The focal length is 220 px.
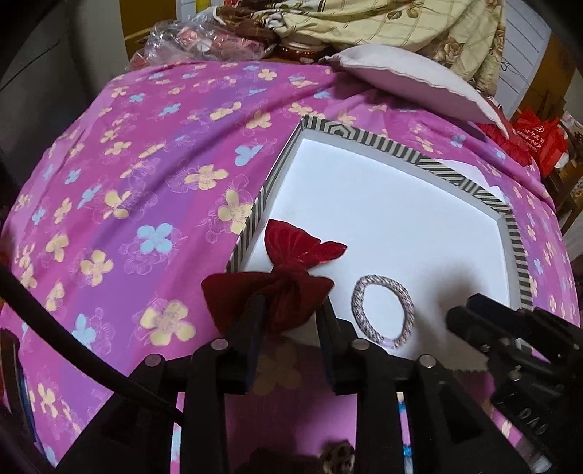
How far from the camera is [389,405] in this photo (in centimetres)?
4.8

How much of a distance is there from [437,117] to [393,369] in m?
0.464

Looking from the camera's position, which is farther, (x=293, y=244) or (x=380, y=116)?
(x=380, y=116)

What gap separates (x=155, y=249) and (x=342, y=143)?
235 millimetres

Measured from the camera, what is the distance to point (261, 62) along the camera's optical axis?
0.415 metres

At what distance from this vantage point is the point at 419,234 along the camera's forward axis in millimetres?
208

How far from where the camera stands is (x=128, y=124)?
26.8 cm

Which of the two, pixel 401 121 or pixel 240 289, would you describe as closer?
pixel 240 289

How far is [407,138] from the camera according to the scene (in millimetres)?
298

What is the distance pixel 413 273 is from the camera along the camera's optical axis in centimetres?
18.6

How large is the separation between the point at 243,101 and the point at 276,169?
0.185 meters

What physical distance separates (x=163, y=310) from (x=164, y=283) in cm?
2.1

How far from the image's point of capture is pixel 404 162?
237 mm

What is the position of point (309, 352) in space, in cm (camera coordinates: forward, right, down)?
(15.2, 1.3, 7.9)

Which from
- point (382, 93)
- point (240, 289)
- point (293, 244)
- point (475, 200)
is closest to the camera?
point (240, 289)

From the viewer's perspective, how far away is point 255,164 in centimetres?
22.1

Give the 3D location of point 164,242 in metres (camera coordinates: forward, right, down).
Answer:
(0.181, -0.116, -0.003)

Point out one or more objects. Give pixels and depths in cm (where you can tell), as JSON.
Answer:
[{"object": "red bow", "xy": [291, 269], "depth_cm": 14.1}, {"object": "plastic bag", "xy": [196, 39]}, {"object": "pale braided bracelet", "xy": [383, 310]}, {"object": "white pillow", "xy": [411, 80], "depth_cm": 26.3}]
